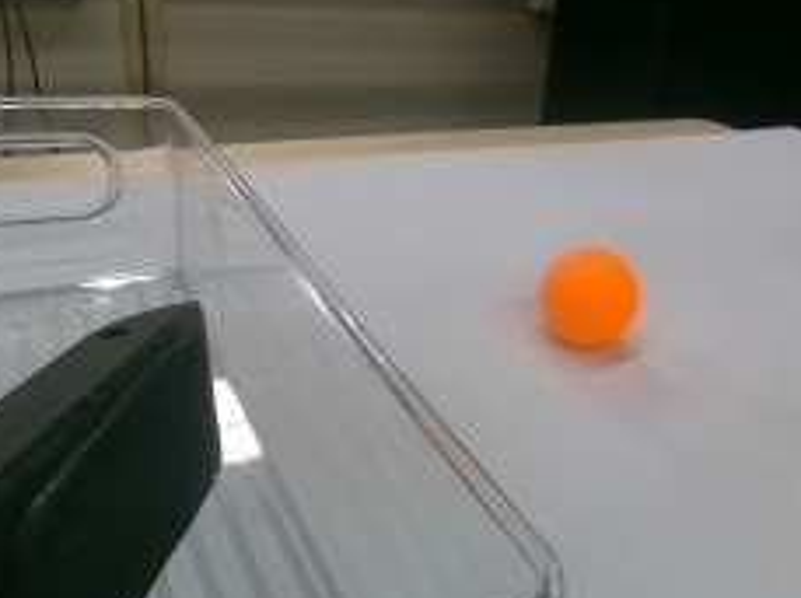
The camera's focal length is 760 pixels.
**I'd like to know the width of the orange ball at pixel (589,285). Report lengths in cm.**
Maybe 3.8cm.

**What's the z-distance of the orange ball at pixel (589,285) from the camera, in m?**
The orange ball at pixel (589,285) sits about 0.291m away.

